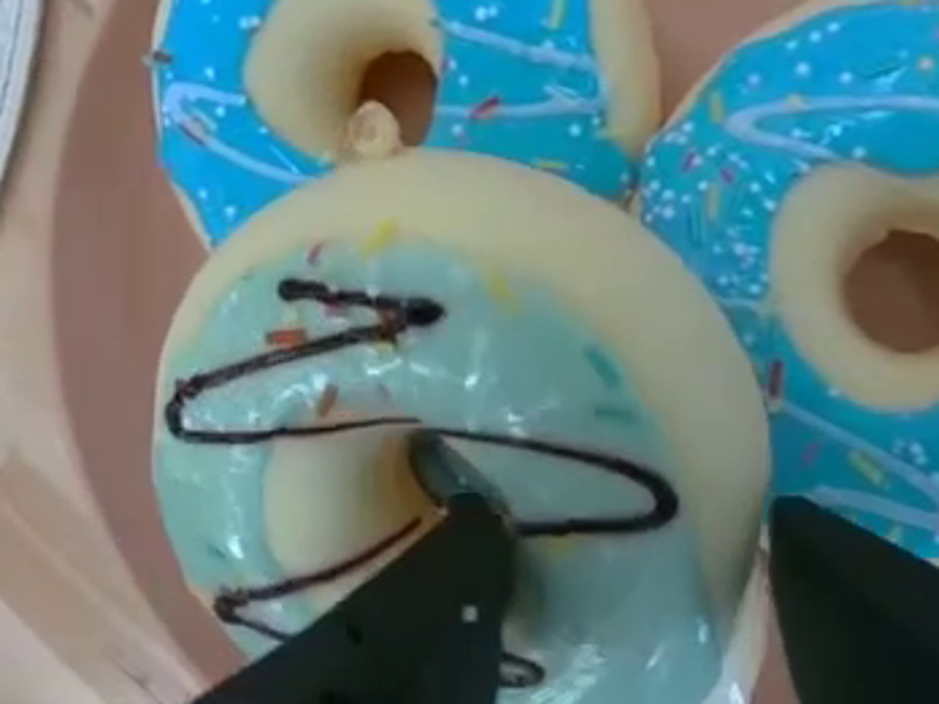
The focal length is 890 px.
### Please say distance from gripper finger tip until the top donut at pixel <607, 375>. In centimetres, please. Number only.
2.6

